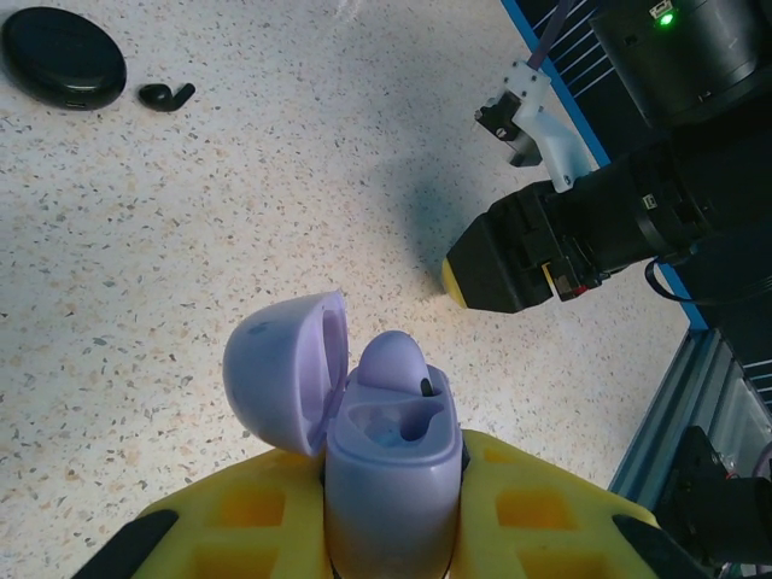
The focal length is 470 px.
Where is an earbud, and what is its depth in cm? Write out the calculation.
Pixel: (157, 97)
Opposite edges: (139, 97), (189, 97)
Span in pixels = 189 - 139 = 50 px
True span ≈ 2.7 cm
Depth = focal length × true span / span in pixels = 470 × 2.7 / 50 = 25.4 cm
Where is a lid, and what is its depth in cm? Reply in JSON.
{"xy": [285, 362], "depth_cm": 6.4}
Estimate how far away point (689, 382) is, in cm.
51.9
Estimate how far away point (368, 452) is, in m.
0.062
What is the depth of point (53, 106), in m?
0.218
